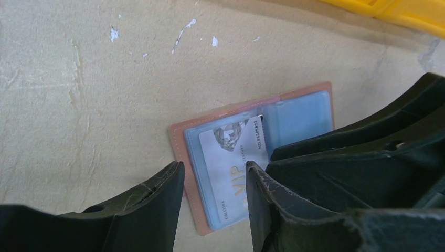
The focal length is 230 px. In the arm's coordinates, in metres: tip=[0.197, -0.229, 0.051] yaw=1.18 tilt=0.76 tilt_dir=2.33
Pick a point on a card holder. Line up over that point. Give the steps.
Card holder: at (299, 115)
Where the gripper would land: (198, 152)
Offset right in the picture ≈ 0.090 m
Offset up in the picture ≈ 0.028 m
Picture right, in the arm's axes = (cos(yaw), sin(yaw)) = (cos(1.18), sin(1.18)) = (0.381, 0.925)
Picture up, in the arm's axes = (-sin(yaw), cos(yaw)) = (-0.925, 0.381)
Move = offset right · picture right + offset up · picture up = 0.090 · (0.381, 0.925) + 0.028 · (-0.925, 0.381) = (0.008, 0.094) m
Target = tip + move = (0.197, -0.229) + (0.008, 0.094) = (0.205, -0.135) m
Length of the move = √(0.008² + 0.094²) = 0.094 m
Lined up already (within 0.02 m)? 0.094 ≥ 0.02, so no
